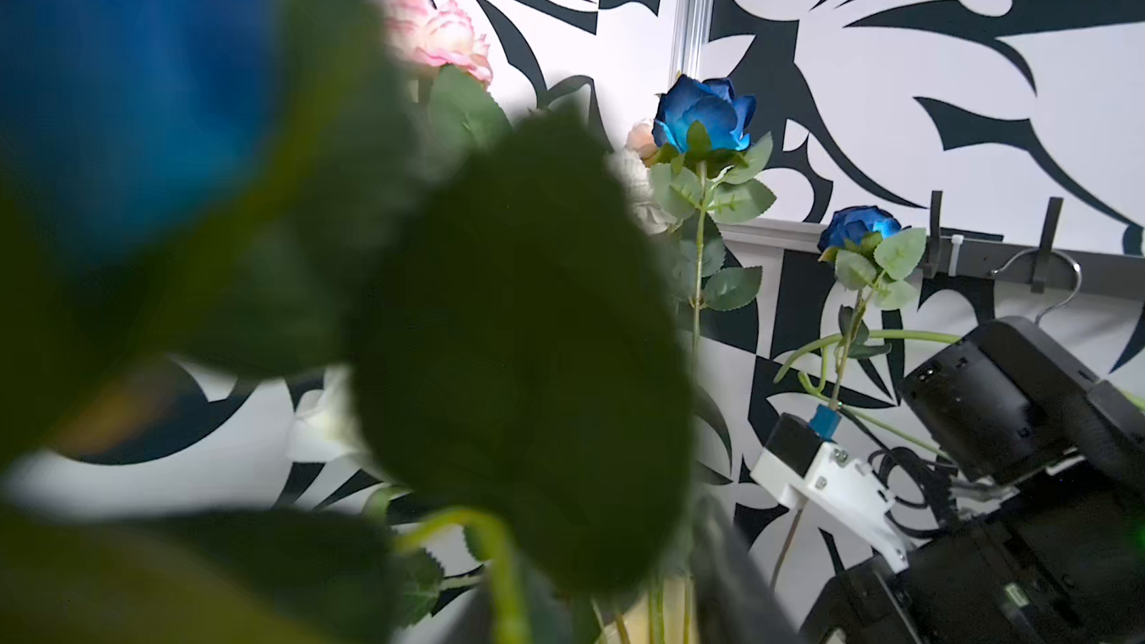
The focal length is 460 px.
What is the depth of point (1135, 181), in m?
0.363
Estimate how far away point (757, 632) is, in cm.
6.0
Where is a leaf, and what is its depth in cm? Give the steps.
Pixel: (901, 251)
Edge pixels: (883, 269), (926, 231)
Apparent span = √((926 - 883)² + (269 - 231)²) = 57 px
Physical span ≈ 4.5 cm
Depth = focal length · physical span / apparent span = 460 · 4.5 / 57 = 36.3 cm
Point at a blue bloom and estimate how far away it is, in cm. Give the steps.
Pixel: (706, 101)
Edge pixels: (657, 111), (750, 119)
Apparent span = √((750 - 657)² + (119 - 111)²) = 93 px
Physical span ≈ 5.9 cm
Depth = focal length · physical span / apparent span = 460 · 5.9 / 93 = 29.2 cm
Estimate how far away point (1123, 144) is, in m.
0.367
